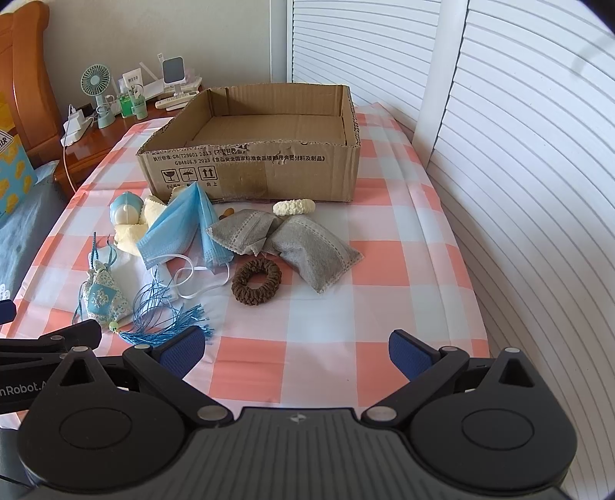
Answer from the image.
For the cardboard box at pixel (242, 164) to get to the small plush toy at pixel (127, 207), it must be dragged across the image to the left.
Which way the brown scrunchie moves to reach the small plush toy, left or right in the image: left.
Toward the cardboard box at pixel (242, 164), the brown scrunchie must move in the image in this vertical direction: up.
